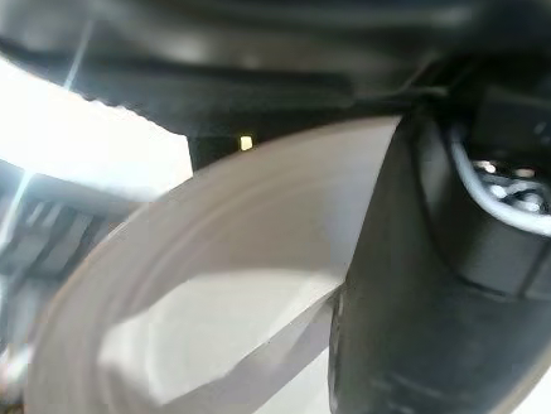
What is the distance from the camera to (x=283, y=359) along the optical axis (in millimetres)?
139

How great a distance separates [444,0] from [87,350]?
0.383 feet

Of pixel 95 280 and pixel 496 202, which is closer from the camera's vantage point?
pixel 496 202

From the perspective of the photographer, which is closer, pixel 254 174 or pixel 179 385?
pixel 254 174

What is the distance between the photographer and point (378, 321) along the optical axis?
65 millimetres

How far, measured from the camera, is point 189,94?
6.9cm

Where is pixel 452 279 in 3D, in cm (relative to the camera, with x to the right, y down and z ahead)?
(2.5, 1.0, 5.1)

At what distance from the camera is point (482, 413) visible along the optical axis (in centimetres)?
6.3

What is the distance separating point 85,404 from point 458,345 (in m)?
0.113

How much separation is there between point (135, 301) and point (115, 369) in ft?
0.086

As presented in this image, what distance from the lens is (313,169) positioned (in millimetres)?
91

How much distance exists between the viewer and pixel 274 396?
0.146m

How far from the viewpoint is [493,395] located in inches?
2.36

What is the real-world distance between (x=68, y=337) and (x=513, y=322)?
10.6 centimetres

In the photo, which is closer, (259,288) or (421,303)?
(421,303)

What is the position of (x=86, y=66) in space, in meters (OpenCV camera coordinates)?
(-0.028, -0.021, 0.063)

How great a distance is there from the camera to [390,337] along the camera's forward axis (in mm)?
63

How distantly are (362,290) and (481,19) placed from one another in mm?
48

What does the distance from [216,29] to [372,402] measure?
7.0 cm

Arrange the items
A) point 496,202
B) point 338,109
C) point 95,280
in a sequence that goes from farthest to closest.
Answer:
point 95,280, point 338,109, point 496,202

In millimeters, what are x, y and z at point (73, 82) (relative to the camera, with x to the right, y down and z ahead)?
(-31, -19, 67)

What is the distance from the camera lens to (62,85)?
6.8 centimetres

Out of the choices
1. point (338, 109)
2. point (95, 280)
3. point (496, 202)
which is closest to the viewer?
point (496, 202)
